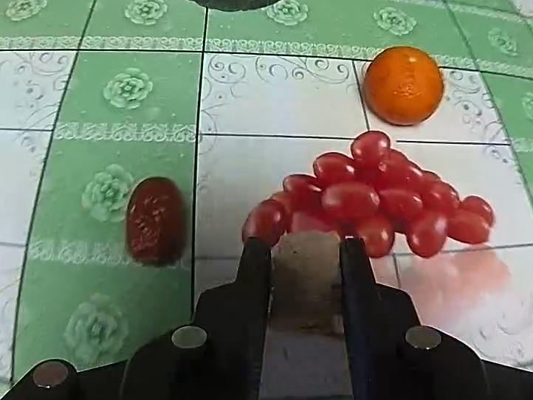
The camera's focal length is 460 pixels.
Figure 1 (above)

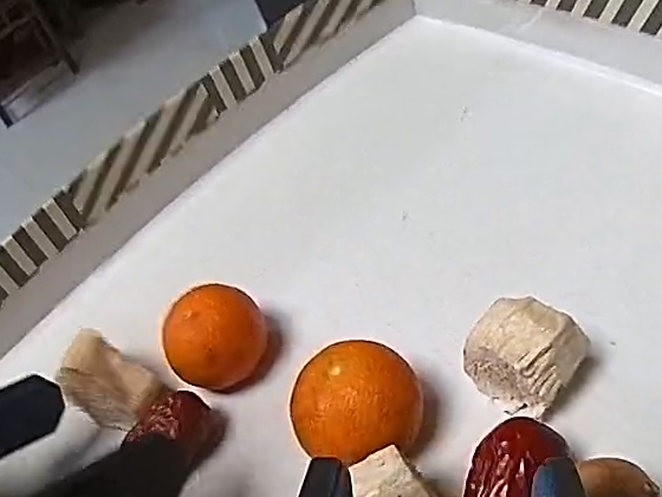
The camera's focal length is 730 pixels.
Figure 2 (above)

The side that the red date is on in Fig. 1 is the left.
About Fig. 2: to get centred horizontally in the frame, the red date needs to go left.
